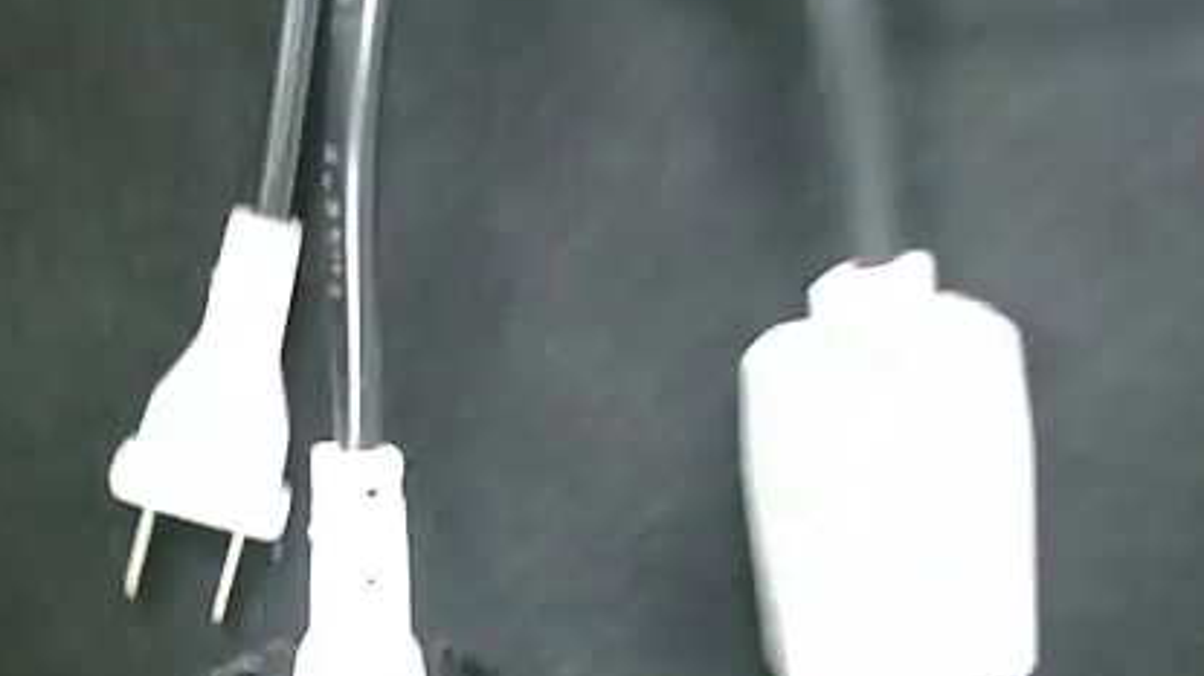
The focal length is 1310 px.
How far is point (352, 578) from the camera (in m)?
0.125
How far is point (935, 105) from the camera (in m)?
0.173
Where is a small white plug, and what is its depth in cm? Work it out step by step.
Location: (204, 454)
Opposite edges: (146, 409), (288, 416)
Size in pixels = √((288 - 146)² + (416 - 409)²) = 142 px
True size ≈ 2.0 cm
Distance = focal length · true size / size in pixels = 1310 · 2.0 / 142 = 18.5 cm
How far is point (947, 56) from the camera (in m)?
0.172
